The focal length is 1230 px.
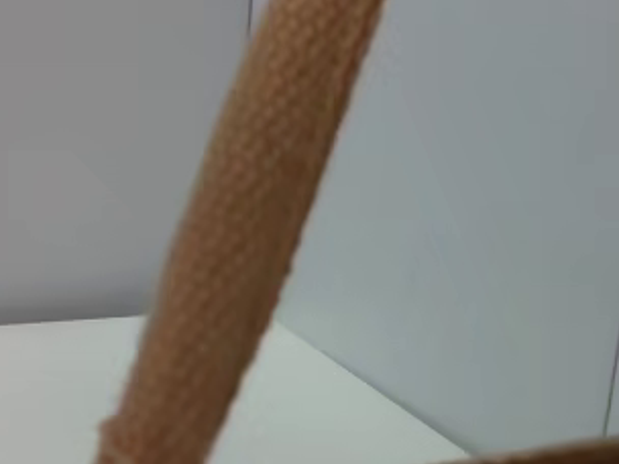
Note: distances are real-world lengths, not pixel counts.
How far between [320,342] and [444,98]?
23.1cm

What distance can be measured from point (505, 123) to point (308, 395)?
233 millimetres

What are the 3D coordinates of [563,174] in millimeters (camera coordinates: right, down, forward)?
(124, -28, 613)

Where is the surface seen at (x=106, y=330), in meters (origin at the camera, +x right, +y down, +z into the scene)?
(-0.151, 0.073, 0.909)

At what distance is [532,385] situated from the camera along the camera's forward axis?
64.6 cm

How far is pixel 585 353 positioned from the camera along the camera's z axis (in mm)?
606

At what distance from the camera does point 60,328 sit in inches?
35.61

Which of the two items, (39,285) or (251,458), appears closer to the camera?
(251,458)

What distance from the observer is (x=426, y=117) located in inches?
28.54

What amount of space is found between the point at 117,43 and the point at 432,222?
0.296 meters

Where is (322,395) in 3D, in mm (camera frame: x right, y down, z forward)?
(9, 106, 790)

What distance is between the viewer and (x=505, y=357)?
0.666 metres

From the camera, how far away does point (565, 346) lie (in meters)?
0.619

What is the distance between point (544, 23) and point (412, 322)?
0.696 ft

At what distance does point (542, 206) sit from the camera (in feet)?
2.065

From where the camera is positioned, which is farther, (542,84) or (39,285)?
(39,285)

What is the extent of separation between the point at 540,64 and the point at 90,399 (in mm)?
352

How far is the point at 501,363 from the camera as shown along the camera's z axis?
67.1cm

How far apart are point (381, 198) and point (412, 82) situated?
0.260ft

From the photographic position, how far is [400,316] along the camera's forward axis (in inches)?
30.19
